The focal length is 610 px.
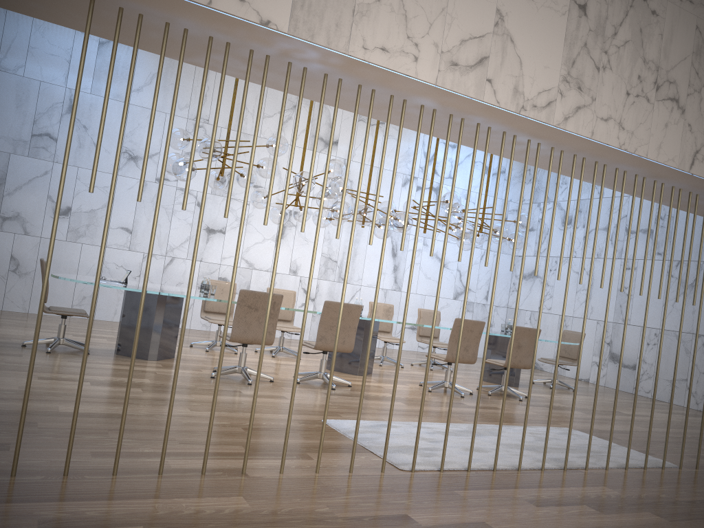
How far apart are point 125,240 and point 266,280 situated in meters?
2.67

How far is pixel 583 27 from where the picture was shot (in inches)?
171

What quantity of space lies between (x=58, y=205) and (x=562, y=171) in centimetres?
423

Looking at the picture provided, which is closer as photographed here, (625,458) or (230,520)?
(230,520)

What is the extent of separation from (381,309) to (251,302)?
13.9 ft

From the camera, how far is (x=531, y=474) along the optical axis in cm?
454

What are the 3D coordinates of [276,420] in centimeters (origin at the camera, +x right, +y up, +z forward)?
(-63, -129, 504)

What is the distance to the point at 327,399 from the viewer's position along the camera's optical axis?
382cm

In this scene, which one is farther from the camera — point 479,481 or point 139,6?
point 479,481

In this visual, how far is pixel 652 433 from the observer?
23.5 ft

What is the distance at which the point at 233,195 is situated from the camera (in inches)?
448

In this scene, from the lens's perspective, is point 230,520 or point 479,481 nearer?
point 230,520

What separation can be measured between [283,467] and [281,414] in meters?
1.59

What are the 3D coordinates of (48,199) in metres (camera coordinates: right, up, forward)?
(-4.96, 1.05, 9.97)

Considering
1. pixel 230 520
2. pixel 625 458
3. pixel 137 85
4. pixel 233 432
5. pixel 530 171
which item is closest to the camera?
pixel 230 520

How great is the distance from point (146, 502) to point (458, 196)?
6420 millimetres

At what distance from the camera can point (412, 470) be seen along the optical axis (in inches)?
163

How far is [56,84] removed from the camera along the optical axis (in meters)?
9.97

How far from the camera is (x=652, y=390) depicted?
1092 cm

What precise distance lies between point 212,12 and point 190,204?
8.12 meters

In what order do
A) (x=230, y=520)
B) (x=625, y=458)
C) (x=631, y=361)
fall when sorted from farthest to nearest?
1. (x=631, y=361)
2. (x=625, y=458)
3. (x=230, y=520)

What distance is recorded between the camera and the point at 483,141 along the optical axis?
492 centimetres

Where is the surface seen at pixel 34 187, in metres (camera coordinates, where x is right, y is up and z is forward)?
(-5.14, 1.24, 9.88)
